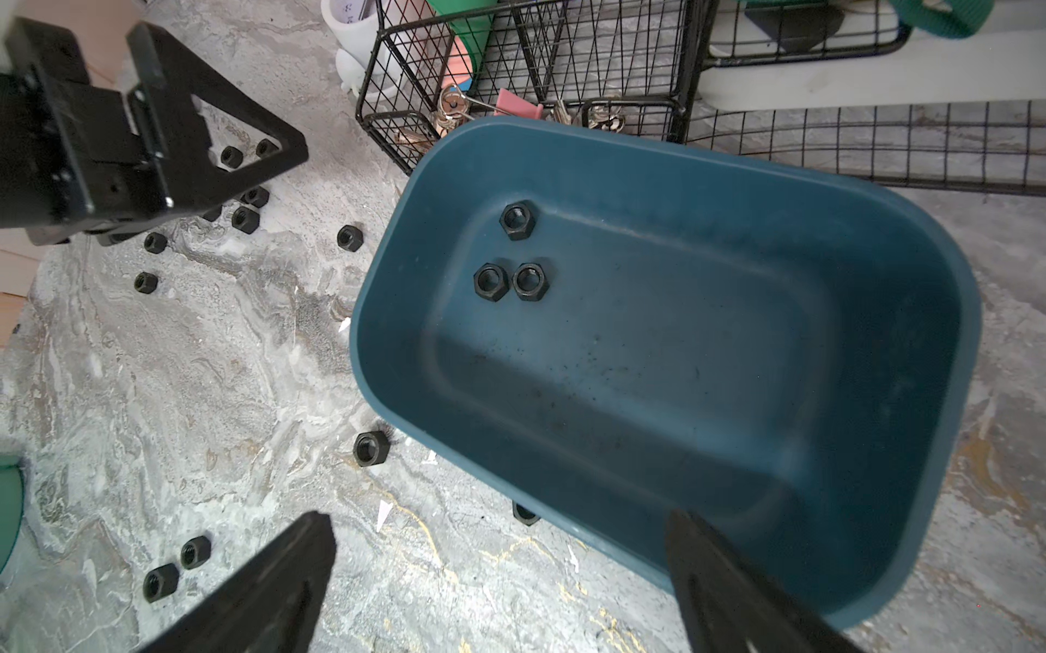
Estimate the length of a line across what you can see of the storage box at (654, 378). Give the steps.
Physical span ≈ 17.3 cm
Opposite edges: (613, 558), (706, 152)
Apparent span = √((706 - 613)² + (558 - 152)²) = 417 px
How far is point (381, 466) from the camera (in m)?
0.25
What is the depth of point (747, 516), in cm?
18.3
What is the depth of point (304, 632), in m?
0.08
